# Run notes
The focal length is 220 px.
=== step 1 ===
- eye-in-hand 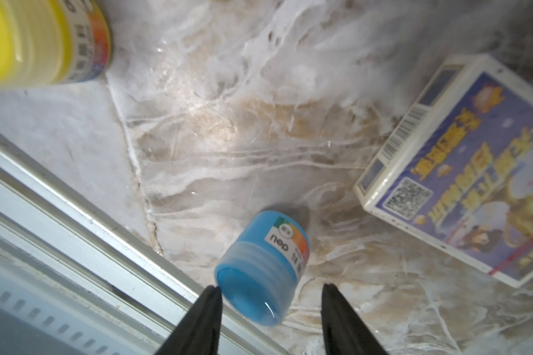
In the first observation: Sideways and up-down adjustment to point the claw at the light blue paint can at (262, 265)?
Left: 0.2 inches, up: 0.6 inches
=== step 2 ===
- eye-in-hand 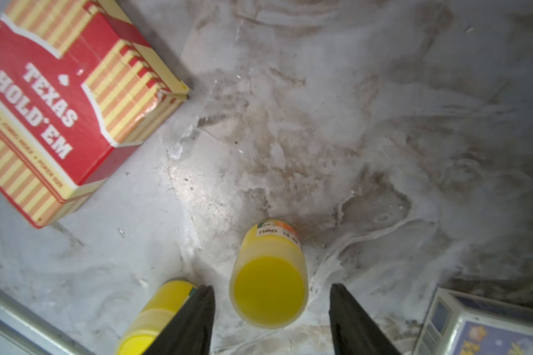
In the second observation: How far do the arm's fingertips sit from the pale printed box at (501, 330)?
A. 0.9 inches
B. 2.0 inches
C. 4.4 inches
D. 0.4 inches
C
